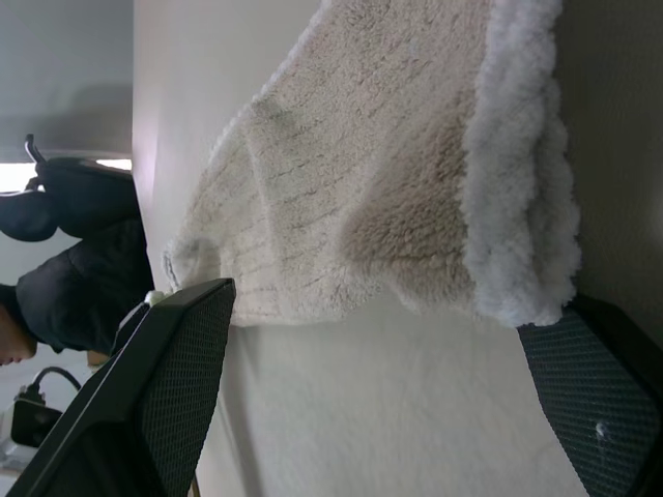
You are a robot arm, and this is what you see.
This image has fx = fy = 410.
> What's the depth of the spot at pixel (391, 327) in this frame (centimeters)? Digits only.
13.6
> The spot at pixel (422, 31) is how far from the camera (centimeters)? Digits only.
8.8
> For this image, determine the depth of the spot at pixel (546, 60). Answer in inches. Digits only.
2.6
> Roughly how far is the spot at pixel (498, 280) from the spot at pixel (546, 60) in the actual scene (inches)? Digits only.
1.5
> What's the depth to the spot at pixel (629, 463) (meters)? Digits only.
0.060
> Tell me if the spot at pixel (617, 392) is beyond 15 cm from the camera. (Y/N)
N
